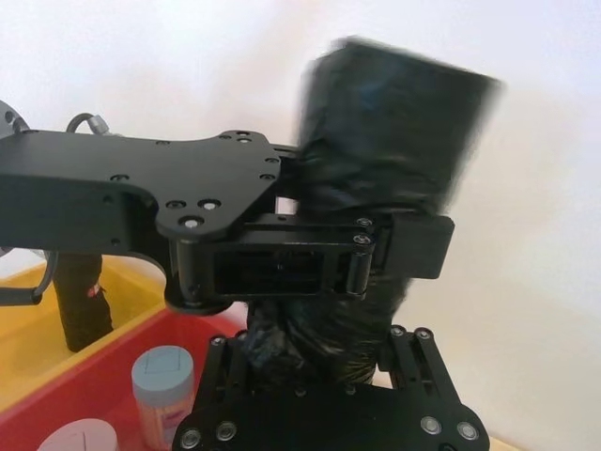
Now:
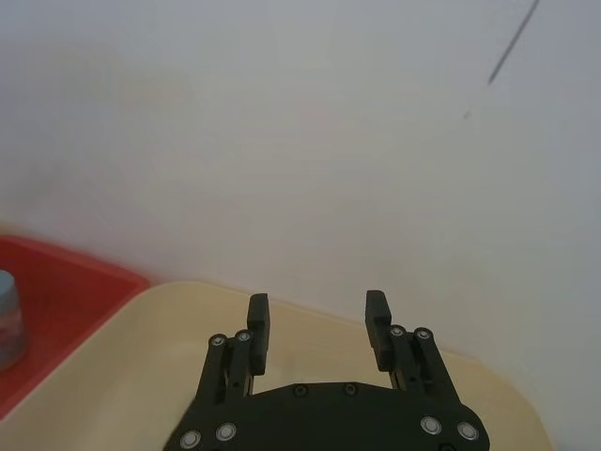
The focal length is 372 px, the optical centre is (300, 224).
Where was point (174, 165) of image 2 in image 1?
hidden
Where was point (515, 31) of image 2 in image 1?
out of view
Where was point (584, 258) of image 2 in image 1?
out of view
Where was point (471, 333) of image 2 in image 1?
out of view
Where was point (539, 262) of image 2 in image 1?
out of view
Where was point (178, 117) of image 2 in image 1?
hidden
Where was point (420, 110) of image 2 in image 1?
out of view
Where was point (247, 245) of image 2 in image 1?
hidden
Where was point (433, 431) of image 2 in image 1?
on the gripper
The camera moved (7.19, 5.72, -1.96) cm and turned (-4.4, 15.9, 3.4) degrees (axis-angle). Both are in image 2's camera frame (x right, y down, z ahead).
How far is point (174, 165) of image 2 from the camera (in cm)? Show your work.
Same point in image 1: hidden, so can't triangulate
Depth: about 33.0 cm
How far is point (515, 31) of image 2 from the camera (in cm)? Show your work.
Same point in image 1: out of view, so can't triangulate
Depth: about 23.3 cm
